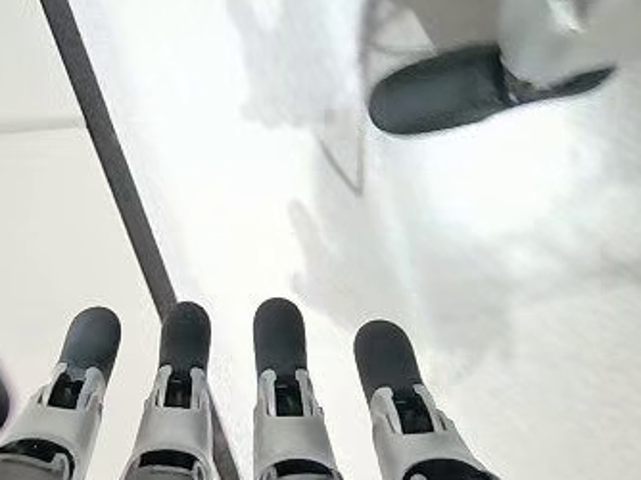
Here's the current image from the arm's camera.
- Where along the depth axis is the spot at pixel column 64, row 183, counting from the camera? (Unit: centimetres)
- 43.3 cm.
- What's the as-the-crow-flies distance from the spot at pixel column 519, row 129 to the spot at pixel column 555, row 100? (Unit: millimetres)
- 31 mm.
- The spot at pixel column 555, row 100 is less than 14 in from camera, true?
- No.
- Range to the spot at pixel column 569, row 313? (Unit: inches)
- 21.6 in.
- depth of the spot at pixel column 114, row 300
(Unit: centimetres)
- 45.4 cm.
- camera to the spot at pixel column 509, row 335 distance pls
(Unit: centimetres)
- 55.8 cm.
